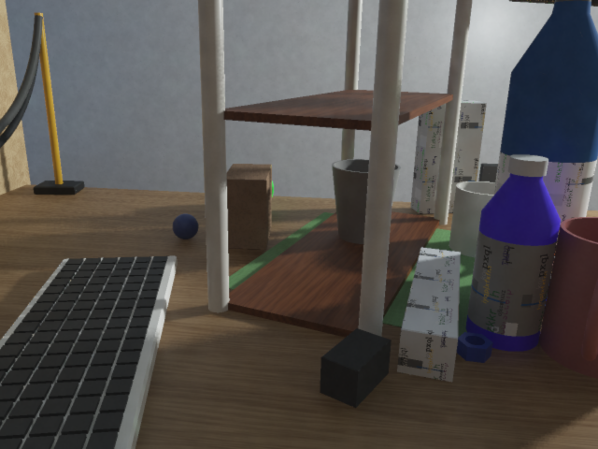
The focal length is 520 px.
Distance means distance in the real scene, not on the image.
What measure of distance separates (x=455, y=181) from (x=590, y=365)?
0.470 m

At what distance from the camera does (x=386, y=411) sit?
0.380 meters

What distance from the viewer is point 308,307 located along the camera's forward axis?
1.698 ft

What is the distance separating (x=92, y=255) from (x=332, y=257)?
0.302 m

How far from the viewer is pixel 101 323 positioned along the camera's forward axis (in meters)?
0.459

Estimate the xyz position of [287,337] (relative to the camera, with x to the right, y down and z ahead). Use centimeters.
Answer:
(-1.1, 10.3, 47.7)

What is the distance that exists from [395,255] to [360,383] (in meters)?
0.299

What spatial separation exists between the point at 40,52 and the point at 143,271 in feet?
1.727

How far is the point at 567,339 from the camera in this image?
436 millimetres

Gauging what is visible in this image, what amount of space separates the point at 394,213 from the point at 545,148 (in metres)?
0.365

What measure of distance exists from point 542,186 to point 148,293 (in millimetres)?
376

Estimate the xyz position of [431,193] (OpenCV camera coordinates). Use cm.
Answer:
(21.6, -5.1, 85.6)

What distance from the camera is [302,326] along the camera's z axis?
1.623 ft

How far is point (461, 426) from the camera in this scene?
367 mm

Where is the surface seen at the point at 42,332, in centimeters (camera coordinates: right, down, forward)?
(-21.8, 9.2, 44.1)

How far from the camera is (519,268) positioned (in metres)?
0.438

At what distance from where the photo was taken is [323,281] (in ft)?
1.899

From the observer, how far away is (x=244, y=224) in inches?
26.76
